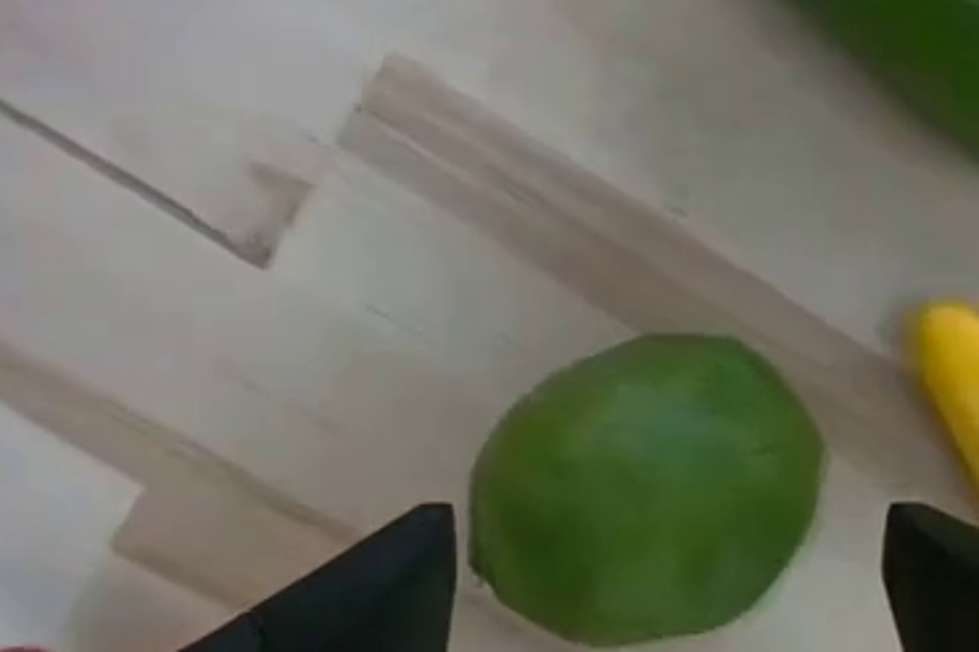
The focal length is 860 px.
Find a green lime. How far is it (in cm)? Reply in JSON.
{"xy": [647, 471], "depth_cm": 11.0}
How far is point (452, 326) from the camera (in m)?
0.148
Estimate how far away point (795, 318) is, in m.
0.150
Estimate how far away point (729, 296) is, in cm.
14.9
